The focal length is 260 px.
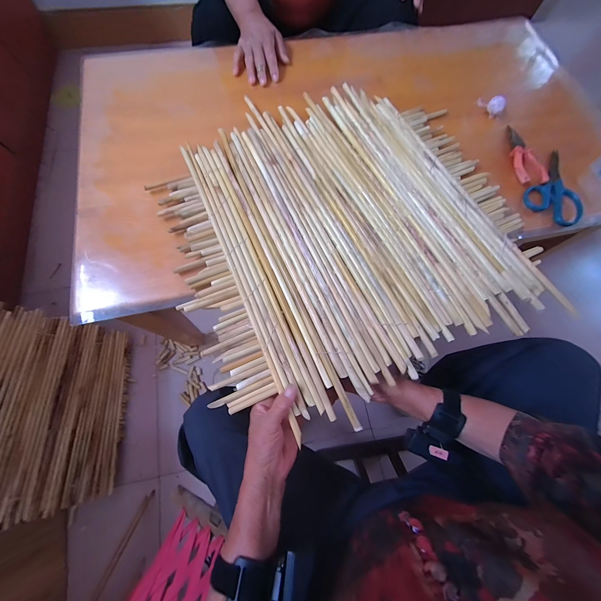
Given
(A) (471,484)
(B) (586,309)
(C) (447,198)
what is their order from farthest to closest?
(B) (586,309) → (C) (447,198) → (A) (471,484)

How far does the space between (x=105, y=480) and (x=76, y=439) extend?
0.418 feet

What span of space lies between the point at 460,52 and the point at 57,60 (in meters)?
1.453

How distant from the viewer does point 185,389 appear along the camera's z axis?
743 millimetres

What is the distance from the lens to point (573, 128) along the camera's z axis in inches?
20.99

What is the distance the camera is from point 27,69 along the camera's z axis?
909 mm

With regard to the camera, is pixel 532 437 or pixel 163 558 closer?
pixel 532 437

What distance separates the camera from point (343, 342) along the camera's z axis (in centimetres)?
35.8

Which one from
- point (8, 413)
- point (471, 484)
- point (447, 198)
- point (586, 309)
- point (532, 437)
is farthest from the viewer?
point (586, 309)

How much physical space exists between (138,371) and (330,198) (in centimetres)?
72.1

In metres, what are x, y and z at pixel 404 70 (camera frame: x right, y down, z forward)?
(0.234, -0.517, 0.582)

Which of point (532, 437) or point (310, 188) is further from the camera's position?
point (310, 188)

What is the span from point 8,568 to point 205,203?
867 millimetres

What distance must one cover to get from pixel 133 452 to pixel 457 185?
979 mm

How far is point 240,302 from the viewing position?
379 millimetres

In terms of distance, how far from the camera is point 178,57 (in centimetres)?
60.0

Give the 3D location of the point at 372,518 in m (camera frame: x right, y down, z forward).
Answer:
(0.092, 0.280, 0.333)

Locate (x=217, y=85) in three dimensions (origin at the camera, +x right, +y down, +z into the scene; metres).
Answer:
(-0.190, -0.491, 0.591)

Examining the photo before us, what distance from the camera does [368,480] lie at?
24.45 inches

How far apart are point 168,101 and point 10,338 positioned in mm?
620

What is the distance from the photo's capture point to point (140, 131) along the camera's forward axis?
20.36 inches

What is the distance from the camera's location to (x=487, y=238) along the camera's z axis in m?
0.413

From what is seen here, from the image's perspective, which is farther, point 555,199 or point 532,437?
point 555,199
